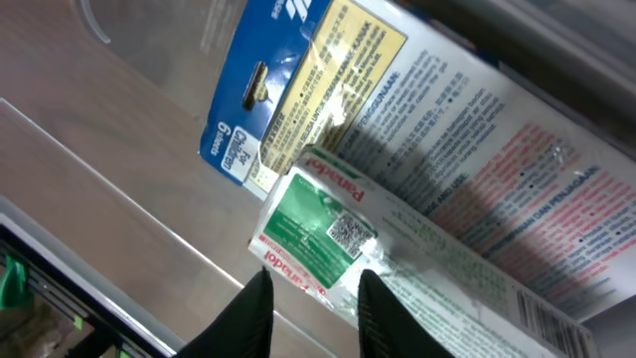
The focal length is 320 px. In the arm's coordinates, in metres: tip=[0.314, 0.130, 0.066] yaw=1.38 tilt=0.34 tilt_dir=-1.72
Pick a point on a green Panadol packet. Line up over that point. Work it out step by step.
Green Panadol packet: pixel (313, 234)
Going straight down, the gripper lands at: (334, 255)
Offset right in the picture: about -0.007 m
Offset up in the picture: about 0.006 m
Picture right, in the arm's axes = (cos(yaw), sin(yaw)) = (cos(1.38), sin(1.38)) = (0.190, 0.982)
Picture up, in the arm's axes = (-sin(yaw), cos(yaw)) = (-0.982, 0.190)
Move = offset right * picture right + offset up * picture up = -0.007 * (0.190, 0.982) + 0.006 * (-0.982, 0.190) = (-0.007, -0.006) m
Target = tip + move = (0.314, 0.130) + (-0.007, -0.006) = (0.307, 0.124) m
Distance to move = sqrt((-0.007)^2 + (-0.006)^2) = 0.009 m
Already lined up (within 0.02 m)? 0.009 < 0.02, so yes
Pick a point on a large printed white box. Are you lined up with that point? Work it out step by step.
Large printed white box: pixel (497, 199)
Going straight down, the gripper lands at: (334, 255)
Offset right in the picture: about 0.050 m
Offset up in the picture: about 0.019 m
Picture right, in the arm's axes = (cos(yaw), sin(yaw)) = (cos(1.38), sin(1.38)) = (0.190, 0.982)
Picture up, in the arm's axes = (-sin(yaw), cos(yaw)) = (-0.982, 0.190)
Move = offset right * picture right + offset up * picture up = 0.050 * (0.190, 0.982) + 0.019 * (-0.982, 0.190) = (-0.009, 0.053) m
Target = tip + move = (0.314, 0.130) + (-0.009, 0.053) = (0.305, 0.183) m
Distance to move = sqrt((-0.009)^2 + 0.053^2) = 0.054 m
Lined up (within 0.02 m)? 0.054 >= 0.02, so no
